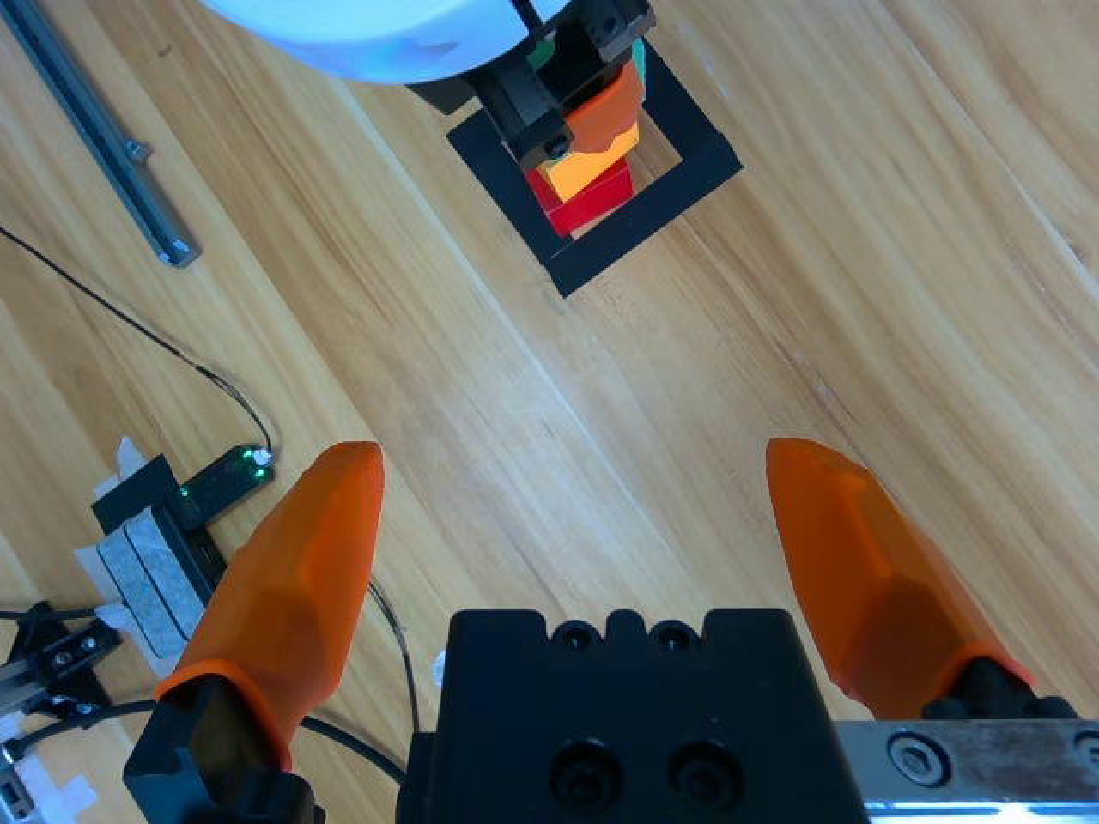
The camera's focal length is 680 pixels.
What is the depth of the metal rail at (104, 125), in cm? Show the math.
Physical span ≈ 2.3 cm
Endpoints: (83, 140), (118, 117)
Span in pixels = √((118 - 83)² + (140 - 117)²) = 42 px
Depth = focal length × physical span / span in pixels = 680 × 2.3 / 42 = 37.2 cm
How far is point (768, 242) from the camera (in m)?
0.31
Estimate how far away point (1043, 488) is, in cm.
29.1
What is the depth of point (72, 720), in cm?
36.6
